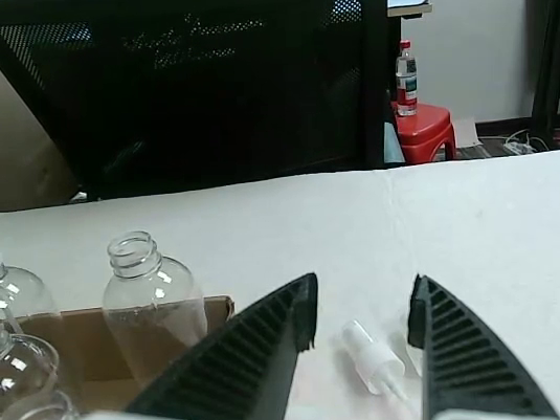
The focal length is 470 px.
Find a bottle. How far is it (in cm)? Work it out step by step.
Pixel: (405, 63)
Endpoints: (405, 40), (407, 115)
Size in the image = sqrt((407 - 405)**2 + (115 - 40)**2) = 75 px
True size ~ 20.7 cm
Distance from the camera = focal length * true size / size in the image = 470 * 20.7 / 75 = 129.7 cm
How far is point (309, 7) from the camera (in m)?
0.493
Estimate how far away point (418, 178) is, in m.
0.448
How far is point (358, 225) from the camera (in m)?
0.392
